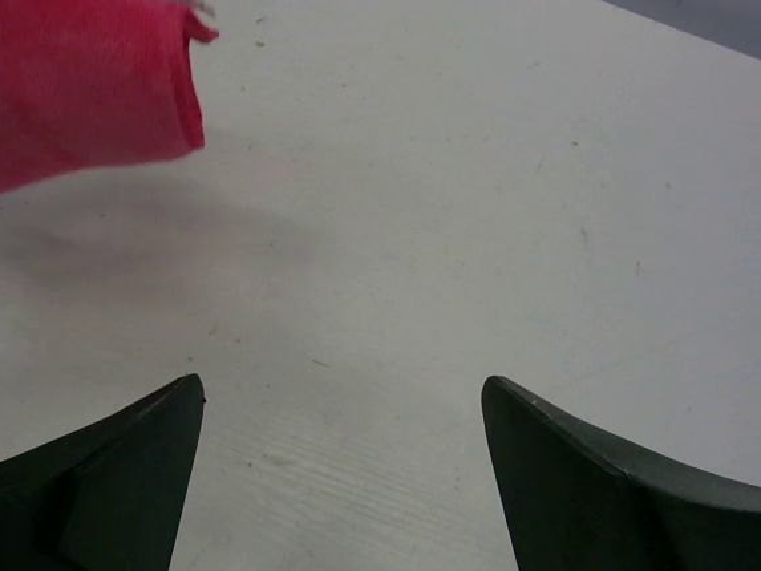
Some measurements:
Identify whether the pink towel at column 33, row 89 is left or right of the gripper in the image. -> left
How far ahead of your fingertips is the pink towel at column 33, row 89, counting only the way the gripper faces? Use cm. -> 10.3 cm
